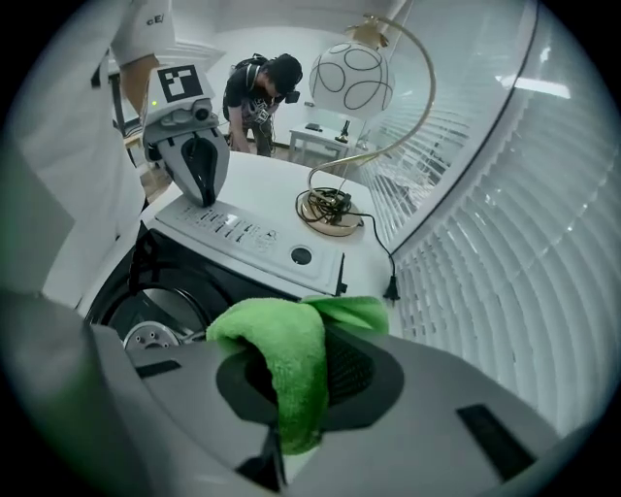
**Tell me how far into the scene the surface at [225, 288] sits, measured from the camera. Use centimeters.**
11.9 centimeters

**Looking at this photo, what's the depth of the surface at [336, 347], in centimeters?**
8.1 centimeters

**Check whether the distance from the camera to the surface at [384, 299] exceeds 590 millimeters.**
no

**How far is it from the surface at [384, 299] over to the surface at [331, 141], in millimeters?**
1479 millimeters

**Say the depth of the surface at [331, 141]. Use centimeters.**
121.3 centimeters

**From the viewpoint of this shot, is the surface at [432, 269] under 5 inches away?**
no

